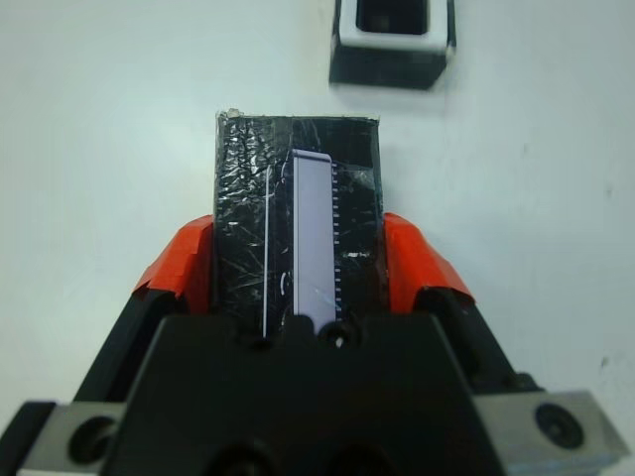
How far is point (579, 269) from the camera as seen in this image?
4.66 inches

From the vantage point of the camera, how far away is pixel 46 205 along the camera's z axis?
13.9 cm

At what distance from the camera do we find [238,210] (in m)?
0.10

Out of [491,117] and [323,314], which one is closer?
[323,314]

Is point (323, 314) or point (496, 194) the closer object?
point (323, 314)

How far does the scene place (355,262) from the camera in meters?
0.10

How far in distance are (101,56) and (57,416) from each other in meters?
0.18

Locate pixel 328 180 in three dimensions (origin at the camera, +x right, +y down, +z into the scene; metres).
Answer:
(0.011, -0.024, 0.104)

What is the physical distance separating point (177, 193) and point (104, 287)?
0.05 metres

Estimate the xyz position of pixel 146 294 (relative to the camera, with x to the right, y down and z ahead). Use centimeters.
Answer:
(-4.0, 1.2, 7.8)

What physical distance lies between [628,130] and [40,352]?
27.9 cm

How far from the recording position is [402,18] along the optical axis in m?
0.12

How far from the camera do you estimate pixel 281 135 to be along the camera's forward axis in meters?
0.11

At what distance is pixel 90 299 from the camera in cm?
12.8

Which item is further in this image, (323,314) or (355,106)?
(355,106)

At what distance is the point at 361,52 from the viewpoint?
0.400ft

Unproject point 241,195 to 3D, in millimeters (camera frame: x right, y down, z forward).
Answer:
(-20, -19, 105)

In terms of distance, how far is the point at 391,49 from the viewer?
119mm

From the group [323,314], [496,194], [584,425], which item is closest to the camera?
[584,425]

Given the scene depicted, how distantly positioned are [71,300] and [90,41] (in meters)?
0.14

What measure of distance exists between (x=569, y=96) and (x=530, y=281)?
0.09 metres

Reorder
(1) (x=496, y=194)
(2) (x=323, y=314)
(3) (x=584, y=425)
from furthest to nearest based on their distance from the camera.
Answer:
(1) (x=496, y=194) → (2) (x=323, y=314) → (3) (x=584, y=425)

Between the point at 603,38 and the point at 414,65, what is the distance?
0.11 metres
